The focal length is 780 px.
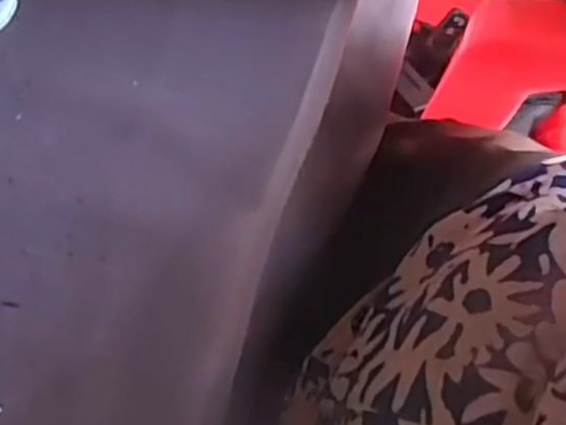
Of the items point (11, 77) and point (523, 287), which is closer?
point (523, 287)

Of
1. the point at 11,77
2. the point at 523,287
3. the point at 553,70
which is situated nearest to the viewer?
the point at 523,287

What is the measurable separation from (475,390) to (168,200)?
5.31 inches

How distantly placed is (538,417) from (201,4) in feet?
0.706

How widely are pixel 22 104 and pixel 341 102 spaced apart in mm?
168

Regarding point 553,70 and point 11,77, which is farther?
point 553,70

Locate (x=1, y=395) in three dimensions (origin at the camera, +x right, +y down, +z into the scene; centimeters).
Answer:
(-10.0, 6.5, 28.4)

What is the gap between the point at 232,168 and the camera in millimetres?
319

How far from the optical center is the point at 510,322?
28.2 cm

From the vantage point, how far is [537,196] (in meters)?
0.352

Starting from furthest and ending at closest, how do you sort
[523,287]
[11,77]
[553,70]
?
[553,70]
[11,77]
[523,287]

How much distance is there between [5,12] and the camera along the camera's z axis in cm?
33.6

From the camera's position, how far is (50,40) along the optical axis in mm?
336

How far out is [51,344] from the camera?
0.957ft

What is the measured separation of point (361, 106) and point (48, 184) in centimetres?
17.7

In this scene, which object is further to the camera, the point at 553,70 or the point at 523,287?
the point at 553,70

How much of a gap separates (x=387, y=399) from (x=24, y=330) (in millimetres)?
136

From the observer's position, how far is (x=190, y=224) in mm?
310

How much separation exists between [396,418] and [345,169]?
167mm

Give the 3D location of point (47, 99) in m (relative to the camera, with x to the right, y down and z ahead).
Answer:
(-0.100, -0.048, 0.327)

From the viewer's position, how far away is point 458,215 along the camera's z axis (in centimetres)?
36.3

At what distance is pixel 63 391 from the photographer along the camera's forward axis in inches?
11.28

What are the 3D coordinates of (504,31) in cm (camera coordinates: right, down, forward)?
(11.0, -9.0, 38.1)
